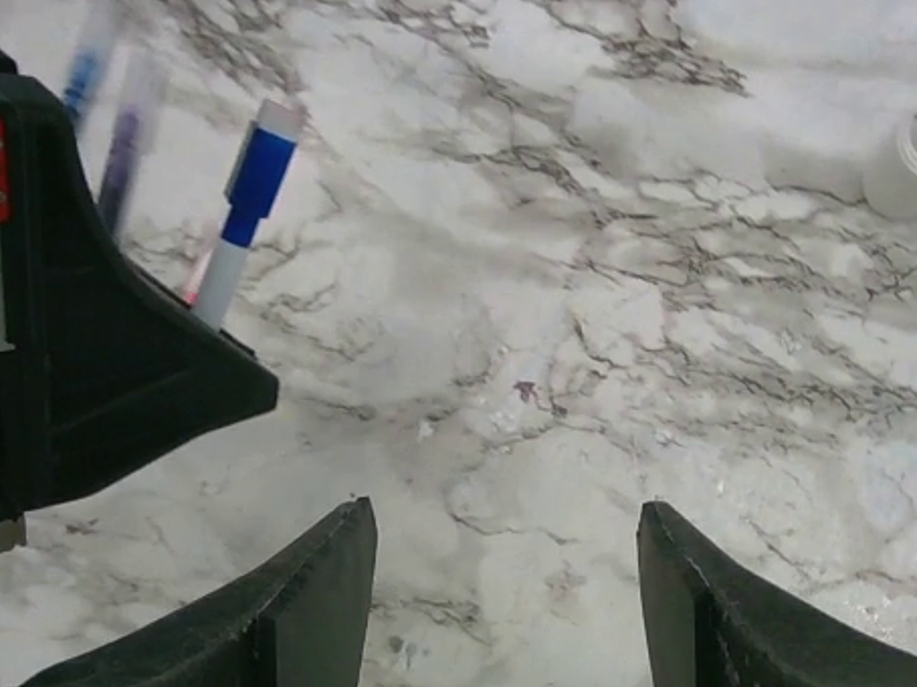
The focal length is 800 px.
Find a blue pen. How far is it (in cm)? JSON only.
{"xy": [267, 152], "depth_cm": 21.2}
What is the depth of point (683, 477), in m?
0.334
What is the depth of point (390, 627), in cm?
32.8
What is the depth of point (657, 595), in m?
0.122
